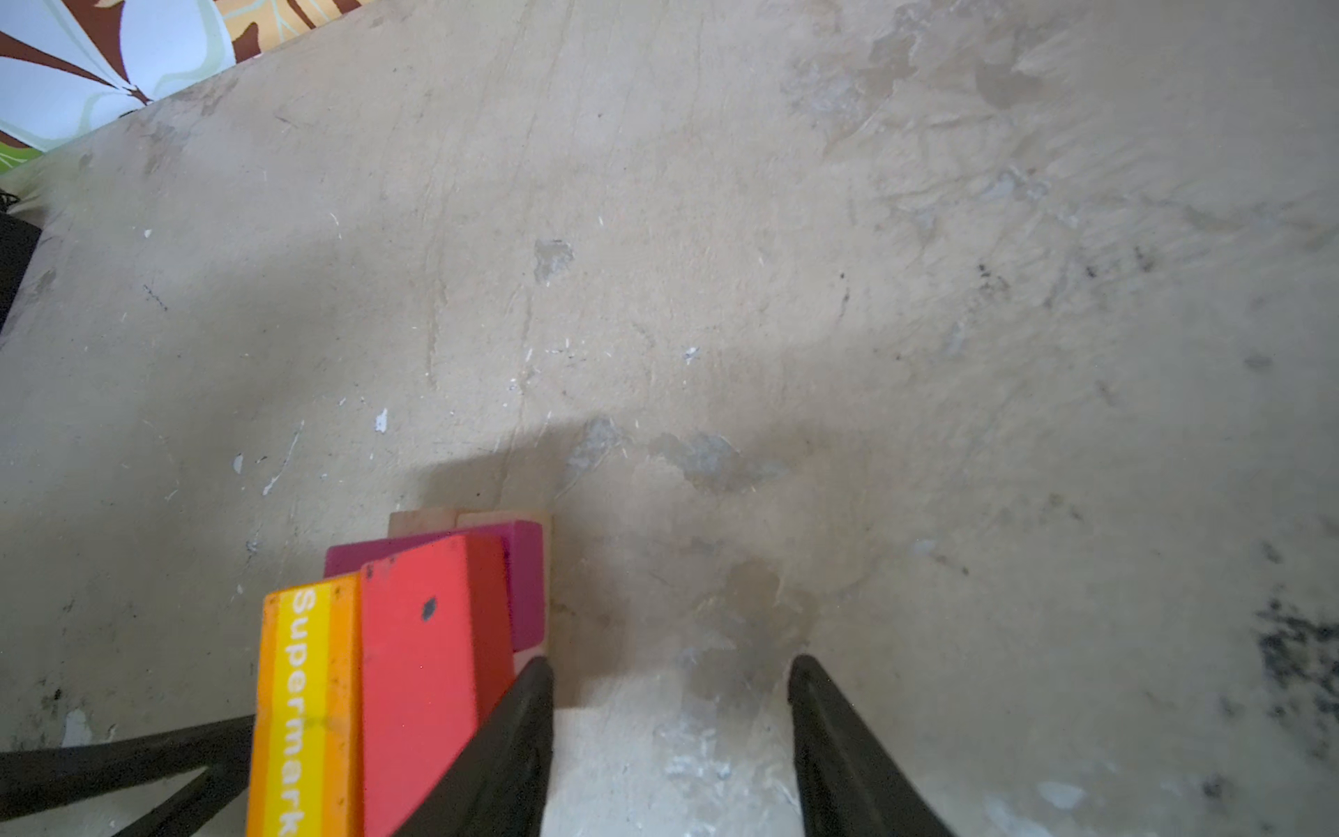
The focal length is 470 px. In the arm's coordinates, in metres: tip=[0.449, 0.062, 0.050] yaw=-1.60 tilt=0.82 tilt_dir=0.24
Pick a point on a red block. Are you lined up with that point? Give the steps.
Red block: pixel (434, 591)
Where the gripper would land, going straight down: (700, 657)
Offset right in the picture ~ -0.050 m
Offset up in the picture ~ 0.017 m
Picture right, in the arm's axes = (cos(yaw), sin(yaw)) = (cos(-1.60), sin(-1.60)) = (-0.029, -1.000)
Picture up, in the arm's axes = (-sin(yaw), cos(yaw)) = (1.000, -0.029)
Move = offset right * picture right + offset up * picture up = -0.050 * (-0.029, -1.000) + 0.017 * (1.000, -0.029) = (0.018, 0.050) m
New position = tip + move = (0.449, 0.062) + (0.018, 0.050) = (0.467, 0.112) m
Distance to move = sqrt(0.018**2 + 0.050**2) = 0.053 m
Lined up (within 0.02 m)? 0.053 >= 0.02, so no
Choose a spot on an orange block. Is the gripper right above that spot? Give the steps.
Orange block: pixel (309, 690)
Where the gripper would land, going straight down: (700, 657)
Offset right in the picture ~ -0.081 m
Offset up in the picture ~ -0.003 m
Picture right, in the arm's axes = (cos(yaw), sin(yaw)) = (cos(-1.60), sin(-1.60)) = (-0.029, -1.000)
Picture up, in the arm's axes = (-sin(yaw), cos(yaw)) = (1.000, -0.029)
Move = offset right * picture right + offset up * picture up = -0.081 * (-0.029, -1.000) + (-0.003) * (1.000, -0.029) = (-0.001, 0.081) m
New position = tip + move = (0.449, 0.062) + (-0.001, 0.081) = (0.448, 0.143) m
Distance to move = sqrt((-0.001)**2 + 0.081**2) = 0.081 m
Lined up (within 0.02 m)? 0.081 >= 0.02, so no
